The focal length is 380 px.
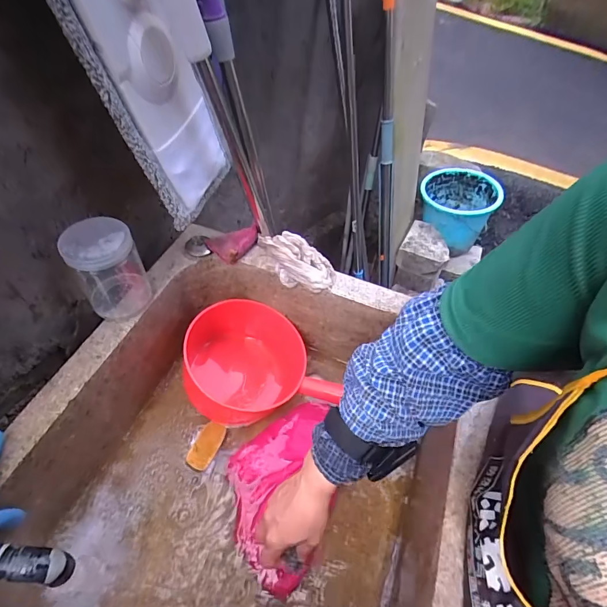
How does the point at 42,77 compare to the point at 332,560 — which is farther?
the point at 332,560

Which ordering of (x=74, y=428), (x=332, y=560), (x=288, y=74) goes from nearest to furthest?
(x=74, y=428) → (x=332, y=560) → (x=288, y=74)

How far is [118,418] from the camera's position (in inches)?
23.09

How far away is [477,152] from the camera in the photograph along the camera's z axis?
7.534 feet

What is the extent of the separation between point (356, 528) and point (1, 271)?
57.9 centimetres

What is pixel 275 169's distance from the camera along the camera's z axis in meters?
0.969

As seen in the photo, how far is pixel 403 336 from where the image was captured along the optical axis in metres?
0.351

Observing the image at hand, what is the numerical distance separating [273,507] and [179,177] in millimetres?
423

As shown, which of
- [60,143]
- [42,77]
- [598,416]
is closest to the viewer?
[598,416]

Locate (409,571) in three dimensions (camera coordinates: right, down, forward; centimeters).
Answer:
(14.4, 36.5, 52.1)

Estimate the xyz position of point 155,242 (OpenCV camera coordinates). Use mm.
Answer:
(-257, -107, 667)

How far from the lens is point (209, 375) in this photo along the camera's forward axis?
0.906 m

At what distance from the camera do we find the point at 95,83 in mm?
367

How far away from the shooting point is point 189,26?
0.394 metres

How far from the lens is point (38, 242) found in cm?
45.3

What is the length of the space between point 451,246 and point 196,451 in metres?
1.420

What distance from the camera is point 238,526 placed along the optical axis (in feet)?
1.832

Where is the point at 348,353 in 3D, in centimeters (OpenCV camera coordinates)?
(8.4, 9.3, 71.8)

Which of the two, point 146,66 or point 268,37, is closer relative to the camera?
point 146,66

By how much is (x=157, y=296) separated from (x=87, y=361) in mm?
134

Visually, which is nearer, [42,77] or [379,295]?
[42,77]

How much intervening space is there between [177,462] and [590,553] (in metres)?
0.554

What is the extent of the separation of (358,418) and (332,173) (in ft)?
3.525
